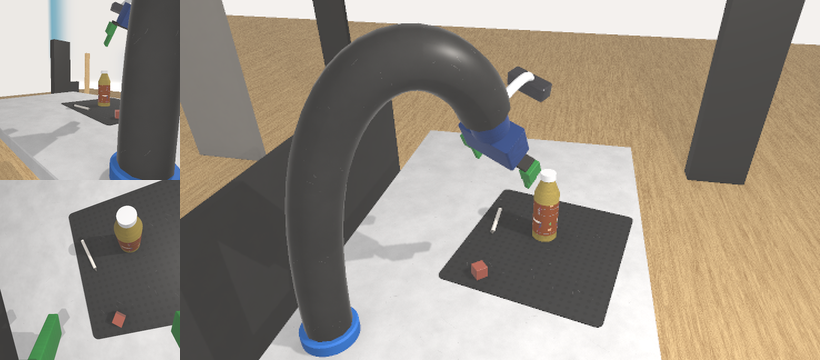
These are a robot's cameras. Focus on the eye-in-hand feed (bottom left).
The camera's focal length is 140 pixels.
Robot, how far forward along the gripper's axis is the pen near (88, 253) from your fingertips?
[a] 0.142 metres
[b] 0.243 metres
b
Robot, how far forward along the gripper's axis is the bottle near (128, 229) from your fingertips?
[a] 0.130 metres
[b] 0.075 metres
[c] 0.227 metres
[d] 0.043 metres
a
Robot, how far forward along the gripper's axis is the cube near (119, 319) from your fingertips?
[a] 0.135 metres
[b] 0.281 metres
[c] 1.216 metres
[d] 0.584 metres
a
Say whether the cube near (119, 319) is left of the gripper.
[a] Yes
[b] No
b
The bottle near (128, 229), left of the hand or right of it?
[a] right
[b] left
a
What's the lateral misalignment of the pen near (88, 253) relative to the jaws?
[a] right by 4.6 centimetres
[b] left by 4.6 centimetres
b
